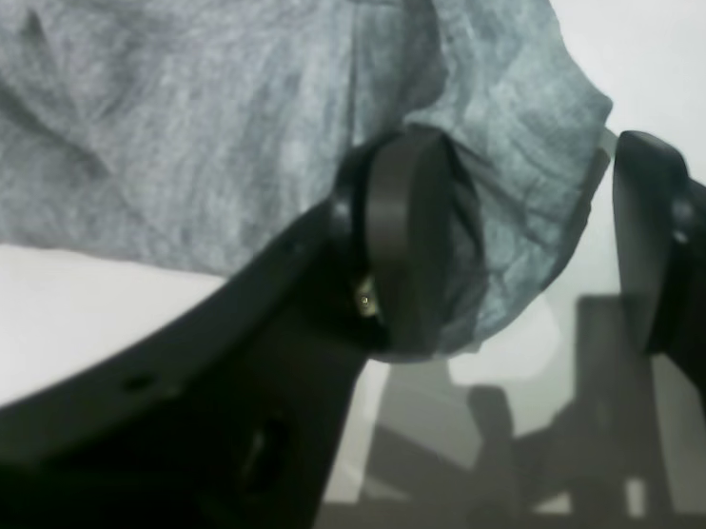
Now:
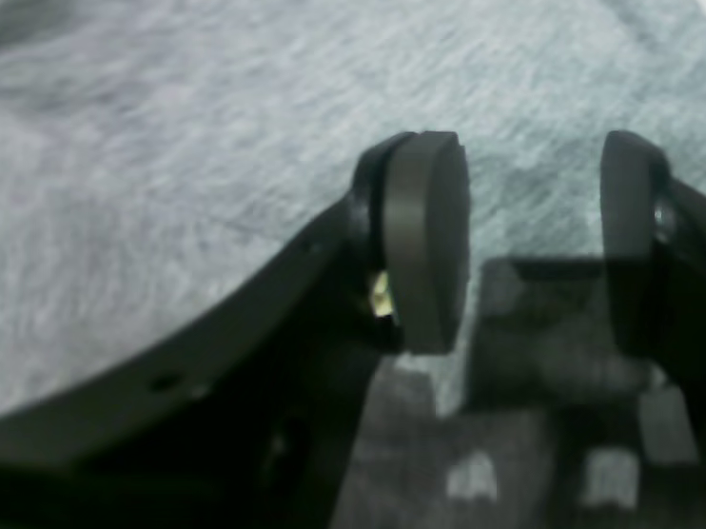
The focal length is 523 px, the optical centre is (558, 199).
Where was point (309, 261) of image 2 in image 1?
on the gripper
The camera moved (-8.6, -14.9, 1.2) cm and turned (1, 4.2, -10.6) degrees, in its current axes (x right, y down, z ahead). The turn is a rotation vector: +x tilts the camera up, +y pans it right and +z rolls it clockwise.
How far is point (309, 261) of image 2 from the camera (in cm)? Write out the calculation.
In image 1: it moves with the camera, so can't triangulate
Estimated depth ≈ 7.6 cm
